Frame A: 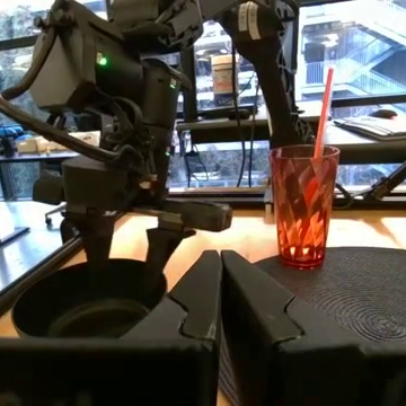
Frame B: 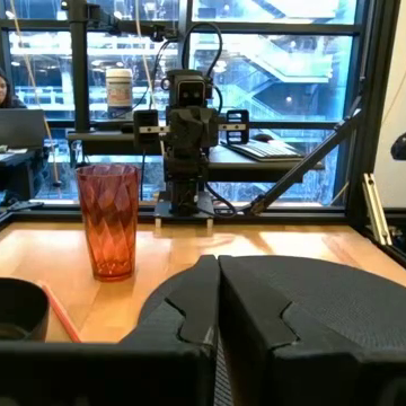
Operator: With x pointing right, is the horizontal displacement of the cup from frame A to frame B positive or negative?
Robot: negative
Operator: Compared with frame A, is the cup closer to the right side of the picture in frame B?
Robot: no
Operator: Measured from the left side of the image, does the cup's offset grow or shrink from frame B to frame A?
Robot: grow
